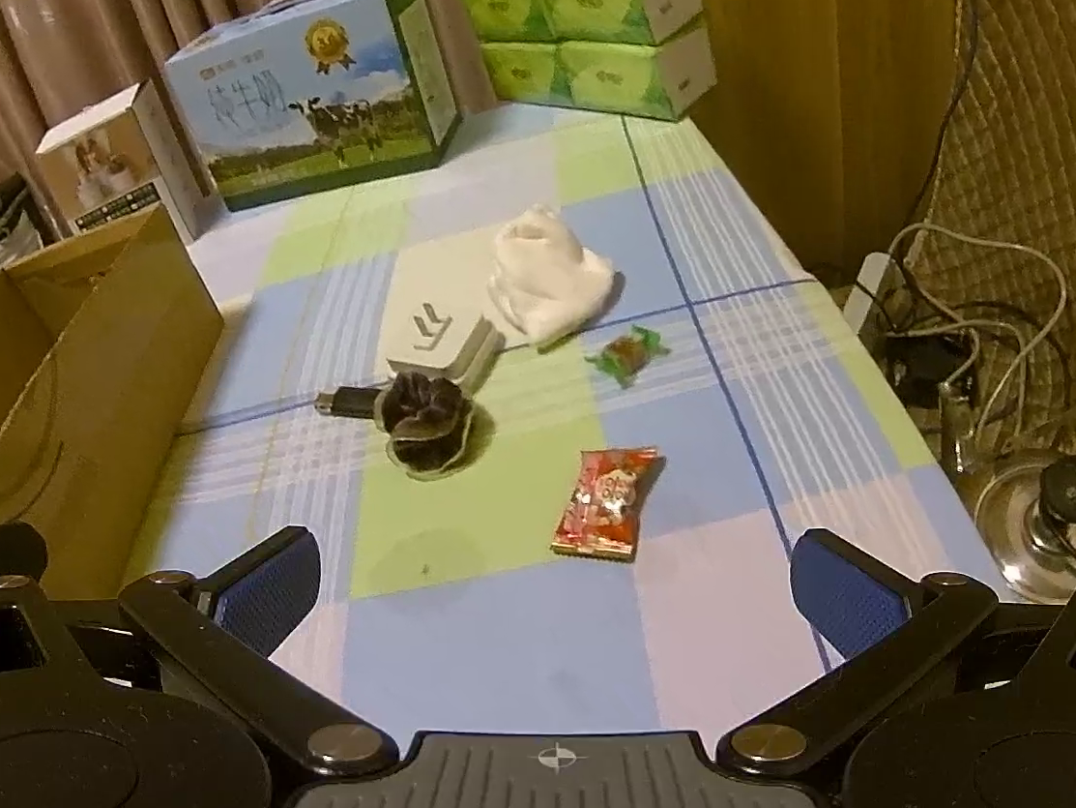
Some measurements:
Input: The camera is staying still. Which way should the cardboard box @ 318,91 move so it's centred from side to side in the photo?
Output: right
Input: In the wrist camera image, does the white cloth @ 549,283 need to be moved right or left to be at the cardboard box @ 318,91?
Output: left
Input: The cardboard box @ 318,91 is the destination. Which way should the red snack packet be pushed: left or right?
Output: left
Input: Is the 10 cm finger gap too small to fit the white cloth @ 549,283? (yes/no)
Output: no
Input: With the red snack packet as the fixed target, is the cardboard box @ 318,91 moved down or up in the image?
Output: down
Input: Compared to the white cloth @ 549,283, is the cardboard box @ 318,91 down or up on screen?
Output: up
